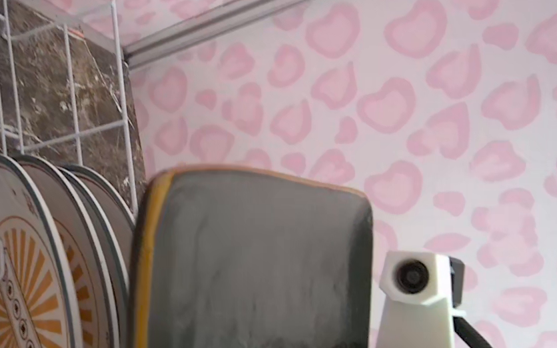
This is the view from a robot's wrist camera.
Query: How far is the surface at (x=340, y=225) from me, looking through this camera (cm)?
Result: Approximately 23.1 centimetres
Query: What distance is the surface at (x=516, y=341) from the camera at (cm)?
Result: Approximately 72.3 centimetres
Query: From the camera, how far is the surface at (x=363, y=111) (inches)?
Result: Approximately 29.6 inches
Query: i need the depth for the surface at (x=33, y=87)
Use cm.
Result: Approximately 45.2 centimetres
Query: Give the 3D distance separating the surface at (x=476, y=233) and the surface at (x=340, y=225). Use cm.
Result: Approximately 55.4 centimetres
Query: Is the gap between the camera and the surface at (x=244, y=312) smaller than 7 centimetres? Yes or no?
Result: No
